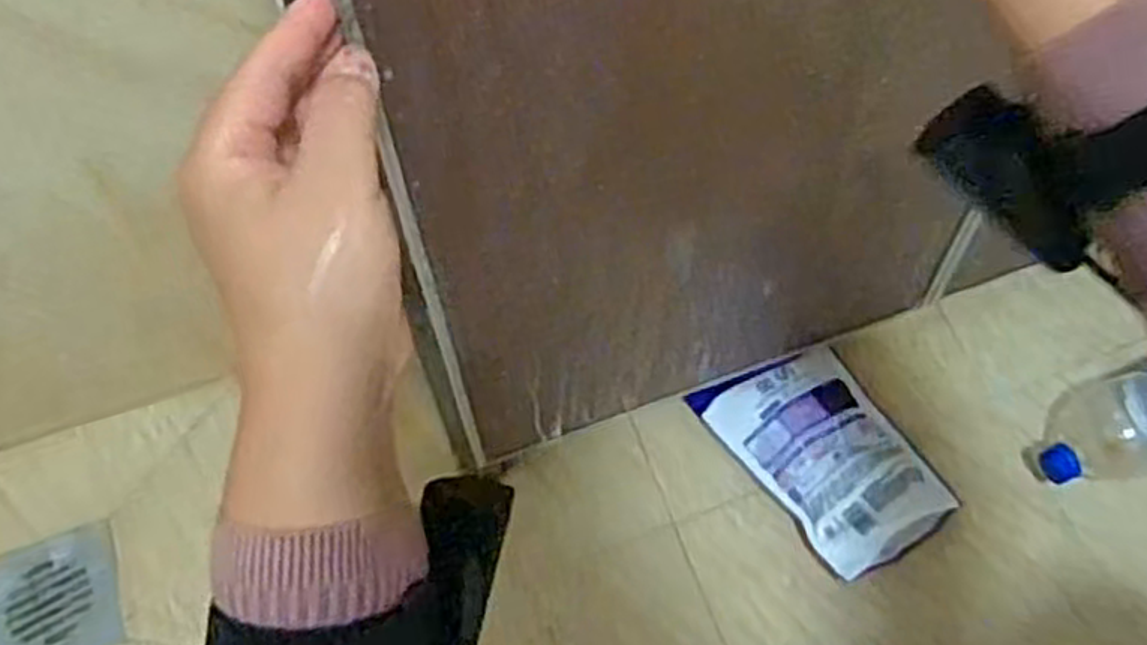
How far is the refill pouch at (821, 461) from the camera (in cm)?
84.5
